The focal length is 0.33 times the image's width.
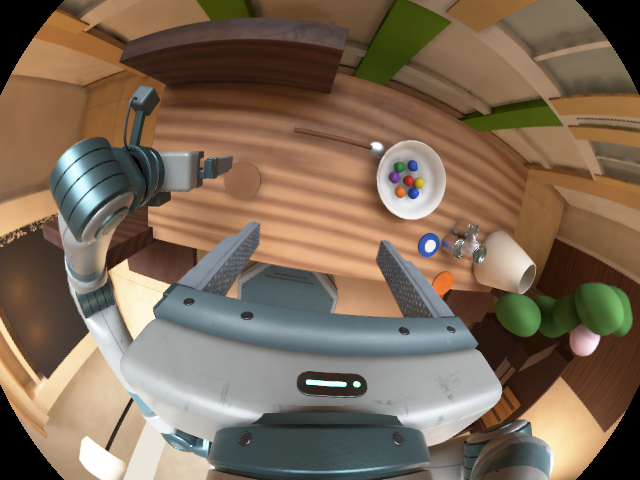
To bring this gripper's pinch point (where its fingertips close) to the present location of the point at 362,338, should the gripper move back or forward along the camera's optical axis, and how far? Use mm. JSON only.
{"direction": "back", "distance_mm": 142}

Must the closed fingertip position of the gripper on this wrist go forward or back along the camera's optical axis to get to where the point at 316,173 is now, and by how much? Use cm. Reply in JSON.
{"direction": "forward", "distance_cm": 25.5}

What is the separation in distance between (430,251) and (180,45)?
72.8 centimetres

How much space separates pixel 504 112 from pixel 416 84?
513mm

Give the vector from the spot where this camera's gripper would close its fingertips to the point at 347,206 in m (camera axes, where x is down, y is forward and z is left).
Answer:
(-0.081, 0.284, -0.065)

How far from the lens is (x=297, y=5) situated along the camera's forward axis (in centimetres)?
42.6

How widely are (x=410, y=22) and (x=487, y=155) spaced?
50.9 cm

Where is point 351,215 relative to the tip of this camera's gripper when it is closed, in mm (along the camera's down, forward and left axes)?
(-61, 291, -75)

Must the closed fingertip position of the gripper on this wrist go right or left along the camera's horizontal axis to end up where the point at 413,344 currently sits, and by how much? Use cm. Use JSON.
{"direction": "right", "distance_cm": 3.4}

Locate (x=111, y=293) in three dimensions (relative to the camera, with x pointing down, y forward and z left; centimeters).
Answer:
(10.5, 26.0, 40.8)

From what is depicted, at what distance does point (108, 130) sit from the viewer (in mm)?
890

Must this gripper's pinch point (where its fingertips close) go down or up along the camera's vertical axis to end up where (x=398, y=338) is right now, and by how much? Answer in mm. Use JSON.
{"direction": "down", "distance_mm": 33}

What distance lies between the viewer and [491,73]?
0.47 meters

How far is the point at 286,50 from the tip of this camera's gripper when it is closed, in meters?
0.30

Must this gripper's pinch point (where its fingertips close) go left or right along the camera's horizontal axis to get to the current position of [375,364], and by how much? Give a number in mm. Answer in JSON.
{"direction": "right", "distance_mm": 17}

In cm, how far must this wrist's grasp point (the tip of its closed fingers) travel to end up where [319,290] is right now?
89.7

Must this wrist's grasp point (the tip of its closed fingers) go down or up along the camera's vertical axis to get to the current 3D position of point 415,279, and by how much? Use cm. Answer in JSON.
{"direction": "down", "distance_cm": 2.5}

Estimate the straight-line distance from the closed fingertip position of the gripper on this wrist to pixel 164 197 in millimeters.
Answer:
210

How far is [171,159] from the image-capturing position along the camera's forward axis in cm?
18.4

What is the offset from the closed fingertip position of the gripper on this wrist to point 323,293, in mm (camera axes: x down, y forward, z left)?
(276, 866, -18)
